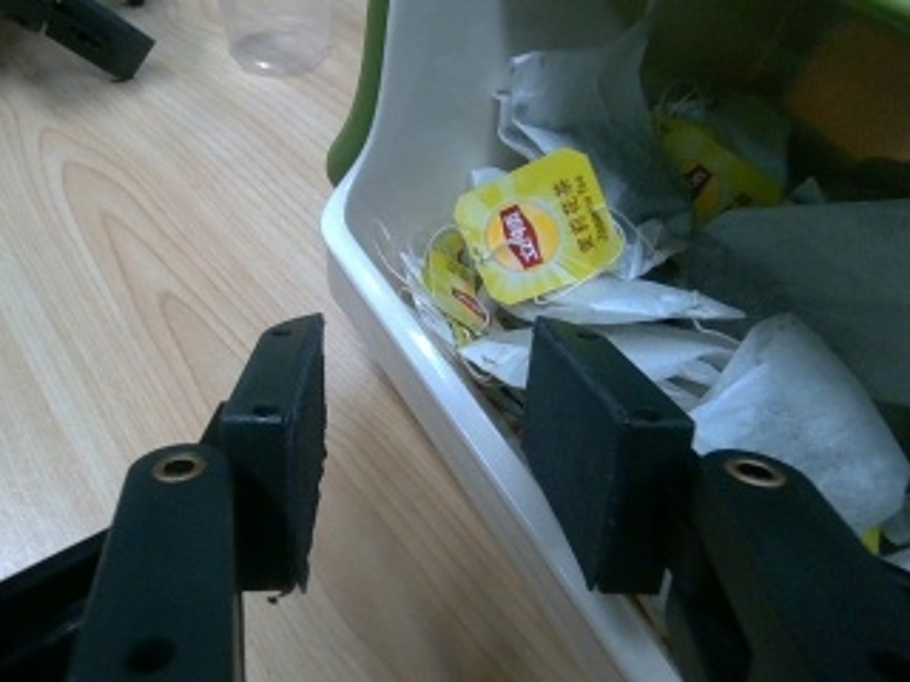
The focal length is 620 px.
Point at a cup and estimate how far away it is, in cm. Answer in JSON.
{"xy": [277, 35], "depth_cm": 27.8}
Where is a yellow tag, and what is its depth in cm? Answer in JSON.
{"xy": [538, 225], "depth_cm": 13.5}
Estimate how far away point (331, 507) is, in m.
0.16
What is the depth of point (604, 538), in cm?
7.5
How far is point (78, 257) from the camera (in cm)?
21.7
